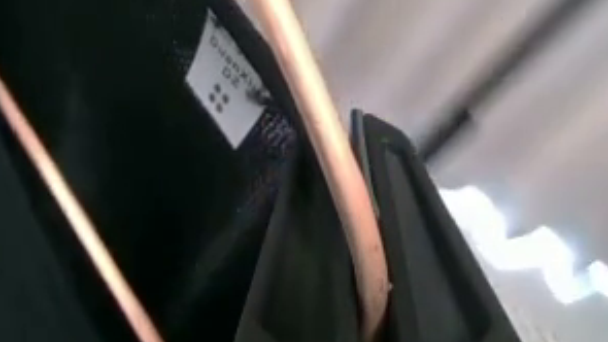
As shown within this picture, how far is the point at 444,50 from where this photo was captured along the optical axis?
1.33 m

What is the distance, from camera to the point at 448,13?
125.9cm

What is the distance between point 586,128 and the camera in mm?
1275

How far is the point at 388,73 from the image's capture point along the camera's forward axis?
1.44m

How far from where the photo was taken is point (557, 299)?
1.51m

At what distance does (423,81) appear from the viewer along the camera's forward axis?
141.1cm

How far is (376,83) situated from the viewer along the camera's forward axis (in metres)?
1.48

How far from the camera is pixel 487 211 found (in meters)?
1.53

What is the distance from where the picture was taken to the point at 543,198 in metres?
1.45
